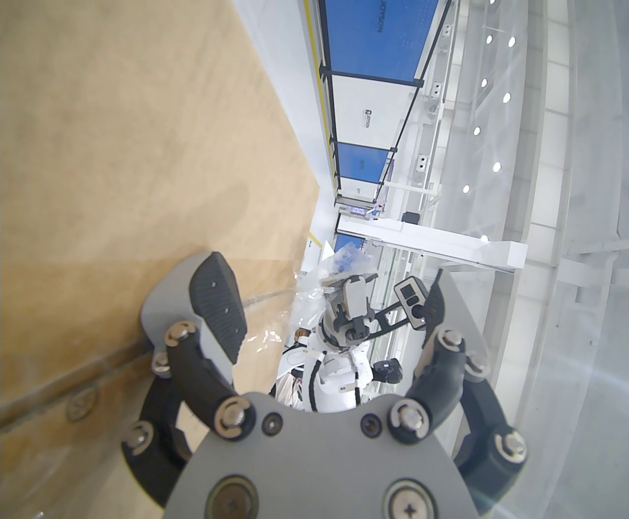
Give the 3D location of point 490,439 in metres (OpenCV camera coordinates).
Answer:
(0.047, 0.050, 0.061)

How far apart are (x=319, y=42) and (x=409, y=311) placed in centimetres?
296.0

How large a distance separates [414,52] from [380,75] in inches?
17.19

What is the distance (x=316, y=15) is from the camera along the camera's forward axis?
1986 millimetres

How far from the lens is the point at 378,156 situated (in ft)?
13.416

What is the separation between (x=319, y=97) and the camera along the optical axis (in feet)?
9.159

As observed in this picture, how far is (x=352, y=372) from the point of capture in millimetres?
359

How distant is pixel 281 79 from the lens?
70.47 inches

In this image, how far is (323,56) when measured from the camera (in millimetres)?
2424

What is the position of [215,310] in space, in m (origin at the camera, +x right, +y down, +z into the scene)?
(-0.042, 0.021, 0.094)

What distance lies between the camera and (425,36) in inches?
75.28

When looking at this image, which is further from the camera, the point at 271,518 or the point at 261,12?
the point at 261,12

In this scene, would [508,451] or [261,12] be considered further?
[261,12]

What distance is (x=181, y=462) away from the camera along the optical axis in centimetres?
6.2

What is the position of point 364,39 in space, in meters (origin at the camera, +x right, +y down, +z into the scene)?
(0.401, -2.056, 2.091)

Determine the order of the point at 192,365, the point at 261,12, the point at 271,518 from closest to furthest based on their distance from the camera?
the point at 271,518 < the point at 192,365 < the point at 261,12

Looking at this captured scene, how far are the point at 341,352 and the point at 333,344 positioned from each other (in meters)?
0.016

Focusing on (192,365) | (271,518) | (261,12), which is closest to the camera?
(271,518)

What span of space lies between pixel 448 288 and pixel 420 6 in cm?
265.2

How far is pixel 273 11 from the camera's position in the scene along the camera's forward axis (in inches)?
55.77

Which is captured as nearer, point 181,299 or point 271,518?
point 271,518

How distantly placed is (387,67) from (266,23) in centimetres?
148.9
